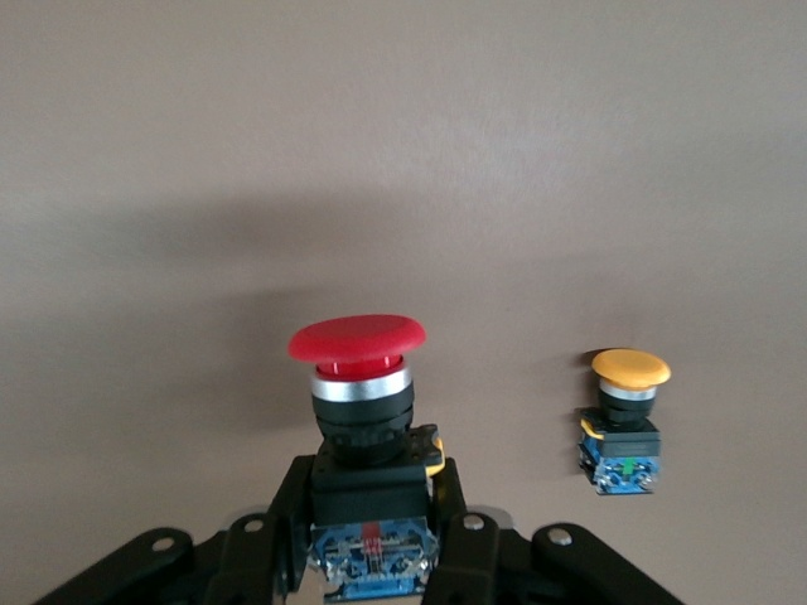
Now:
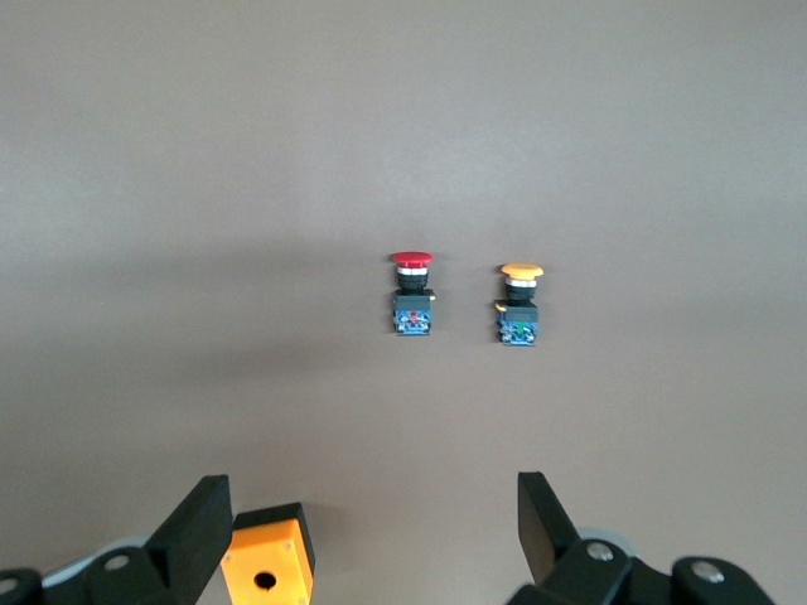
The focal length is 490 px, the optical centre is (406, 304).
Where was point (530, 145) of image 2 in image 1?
[641, 139]
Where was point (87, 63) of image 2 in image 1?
out of view
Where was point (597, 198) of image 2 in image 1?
[758, 229]
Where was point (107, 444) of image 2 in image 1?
out of view
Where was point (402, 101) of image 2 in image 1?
[404, 67]
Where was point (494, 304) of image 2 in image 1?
[578, 418]
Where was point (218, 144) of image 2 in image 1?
[67, 165]
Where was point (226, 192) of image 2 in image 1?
[92, 251]
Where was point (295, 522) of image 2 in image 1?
out of view
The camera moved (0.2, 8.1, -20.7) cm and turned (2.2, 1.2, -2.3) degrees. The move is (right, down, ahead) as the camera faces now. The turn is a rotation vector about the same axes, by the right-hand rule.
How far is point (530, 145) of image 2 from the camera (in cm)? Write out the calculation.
In image 1: (641, 139)
Lens distortion: small
Without the rotation = (641, 139) rotated by (-2.2, -1.2, 2.3) degrees = (632, 170)
Shift in x = 632 − 530 = 102 px
Pixels from centre = 632 − 406 = 226 px
Depth = (focal length × move right − pixels from centre × move ahead) ÷ shift = (490 × 0.2 − 226 × (-20.7)) ÷ 102 = (98 − (-4678.2)) ÷ 102 = 4776.2 ÷ 102 = 46.8 cm
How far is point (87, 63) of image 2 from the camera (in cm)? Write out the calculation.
In image 1: out of view, so can't triangulate
Estimated depth ≈ 42.6 cm
